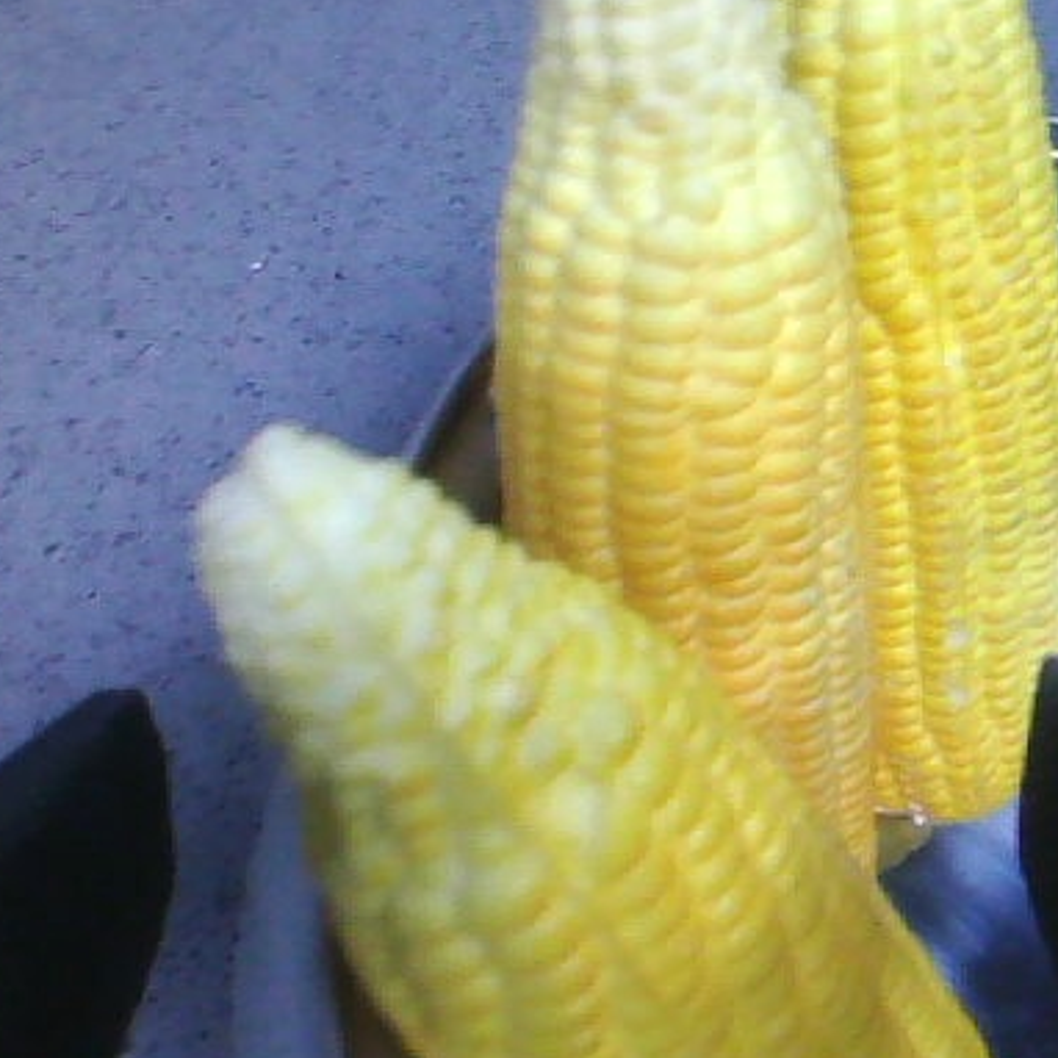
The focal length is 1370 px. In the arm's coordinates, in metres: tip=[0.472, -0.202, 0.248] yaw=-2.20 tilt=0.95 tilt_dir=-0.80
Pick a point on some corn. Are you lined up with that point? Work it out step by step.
Corn: pixel (602, 912)
Going straight down, the gripper lands at: (596, 759)
Error right in the picture ≈ -0.001 m
Error up in the picture ≈ -0.014 m
Picture right, in the arm's axes = (cos(yaw), sin(yaw)) = (cos(-2.20), sin(-2.20)) = (-0.589, -0.808)
Picture up, in the arm's axes = (-sin(yaw), cos(yaw)) = (0.808, -0.589)
Move = error right × picture right + error up × picture up = -0.001 × (-0.589, -0.808) + (-0.014) × (0.808, -0.589) = (-0.011, 0.009) m
Goal = tip + move = (0.472, -0.202) + (-0.011, 0.009) = (0.461, -0.193) m
Distance to move = √((-0.011)² + 0.009²) = 0.014 m
Lined up (within 0.02 m)? 0.014 < 0.02, so yes
